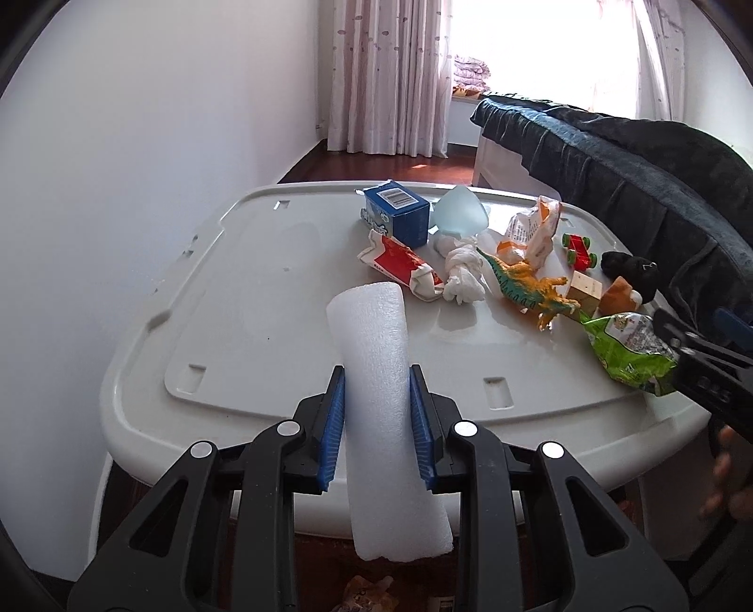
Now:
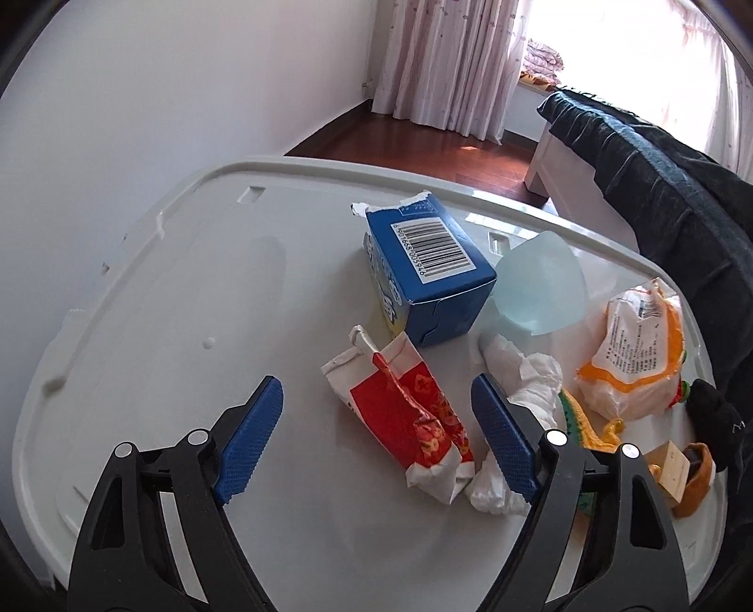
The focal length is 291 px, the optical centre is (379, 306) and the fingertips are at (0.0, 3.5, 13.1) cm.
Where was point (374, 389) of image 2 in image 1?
[385, 255]
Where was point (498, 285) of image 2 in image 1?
[435, 212]
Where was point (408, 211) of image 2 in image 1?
[383, 187]
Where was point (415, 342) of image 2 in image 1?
[400, 240]
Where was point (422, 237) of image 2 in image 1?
[392, 195]
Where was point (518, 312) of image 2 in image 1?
[451, 226]
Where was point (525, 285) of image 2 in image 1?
[450, 211]
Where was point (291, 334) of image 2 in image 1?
[334, 256]
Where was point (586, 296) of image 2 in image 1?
[484, 209]
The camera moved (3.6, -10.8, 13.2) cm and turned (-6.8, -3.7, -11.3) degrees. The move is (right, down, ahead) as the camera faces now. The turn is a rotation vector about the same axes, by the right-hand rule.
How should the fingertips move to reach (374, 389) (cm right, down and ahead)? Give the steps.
In image 1: (385, 255)
Lens distortion: small
With the camera's turn undone = (385, 255) rotated by (6.8, 3.7, 11.3) degrees = (418, 223)
Parallax in y = 223 - 389 = -166 px
Pixels from centre = 223 - 306 = -83 px
Depth = (focal length · move down - pixels from centre · move ahead) / parallax = (291 · (-10.8) - (-83) · 13.2) / (-166) = (-3142.8 - (-1095.6)) / (-166) = -2047.2 / (-166) = 12.3 cm
Right of the camera = (x - centre x) · depth / focal length = (374 - 379) · 12.3 / 291 = -0.2 cm
Down from the camera = (y - centre y) · depth / focal length = (389 - 306) · 12.3 / 291 = 3.5 cm
Offset = (right, down, depth) - fingertips = (-0.2, 3.5, 12.3) - (0.0, 3.5, 13.1) = (-0.2, 0.0, -0.8) cm
Is that point where the fingertips would close? yes
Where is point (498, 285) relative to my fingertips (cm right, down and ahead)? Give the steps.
In image 1: (435, 212)
Lens distortion: small
With the camera's turn undone = (435, 212) rotated by (6.8, 3.7, 11.3) degrees = (480, 186)
Parallax in y = 186 - 285 = -99 px
Pixels from centre = 186 - 306 = -120 px
Depth = (focal length · move down - pixels from centre · move ahead) / parallax = (291 · (-10.8) - (-120) · 13.2) / (-99) = (-3142.8 - (-1584)) / (-99) = -1558.8 / (-99) = 15.7 cm
Right of the camera ≈ 6.9 cm
Down from the camera ≈ -1.2 cm
Offset = (right, down, depth) - fingertips = (6.9, -1.2, 15.7) - (0.0, 3.5, 13.1) = (6.9, -4.7, 2.6) cm
Is that point where the fingertips would close? no
